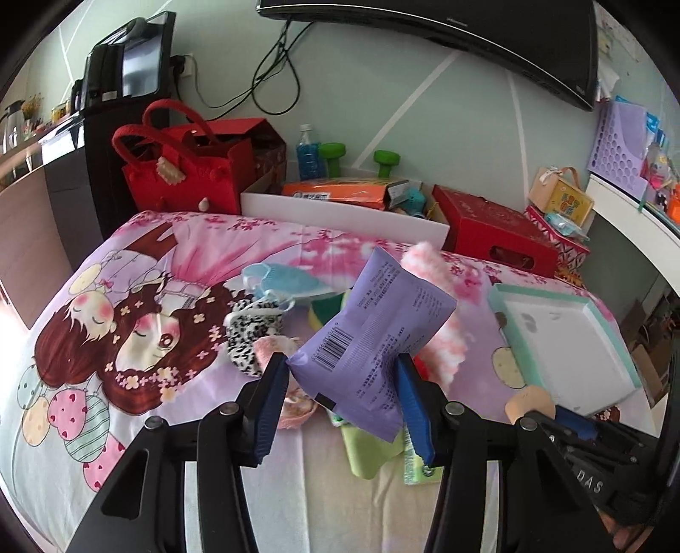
Comparing how far pixel (186, 126) and the purple packet at (374, 336) are from the camera, the nearer is the purple packet at (374, 336).
The distance from the camera to pixel (254, 137) is 0.617 m.
The 3D distance between pixel (186, 126) and the purple packet at (374, 336) comes to 0.645 m.
The straight-line distance between pixel (483, 189) and pixel (254, 137) is 0.708 m.
From the viewpoint of this photo, pixel (288, 240) is 0.410 m away.
